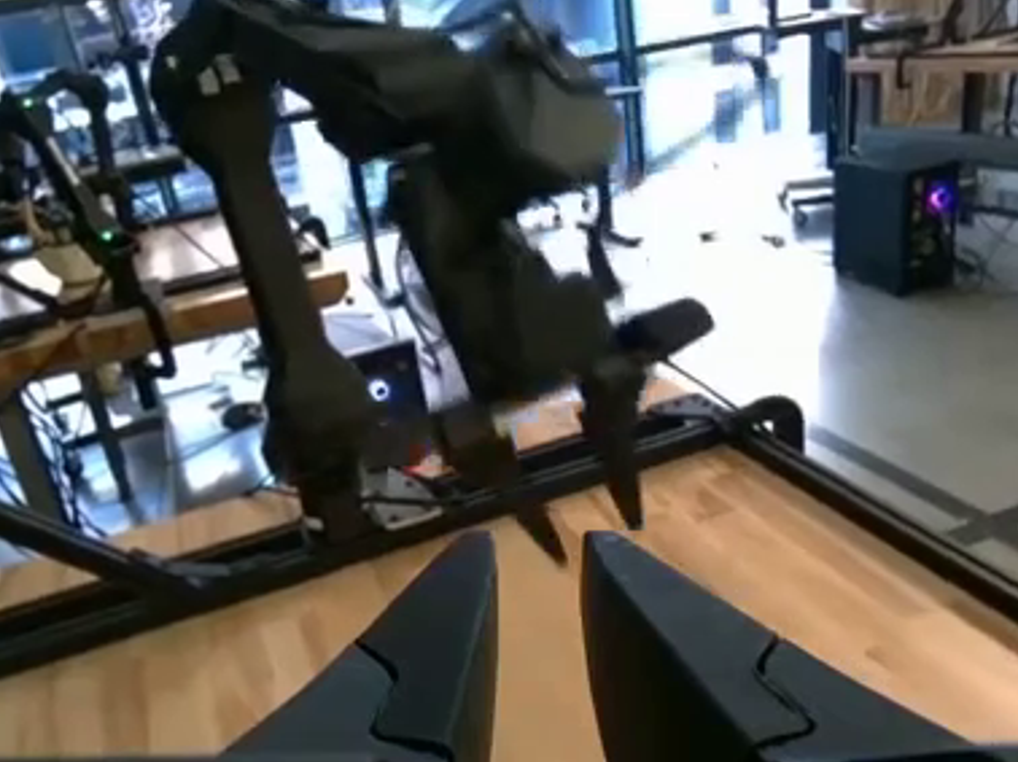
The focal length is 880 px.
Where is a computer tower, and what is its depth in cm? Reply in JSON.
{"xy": [895, 189], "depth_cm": 325.3}
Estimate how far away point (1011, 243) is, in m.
3.37
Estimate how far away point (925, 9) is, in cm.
368.4
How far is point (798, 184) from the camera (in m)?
4.45
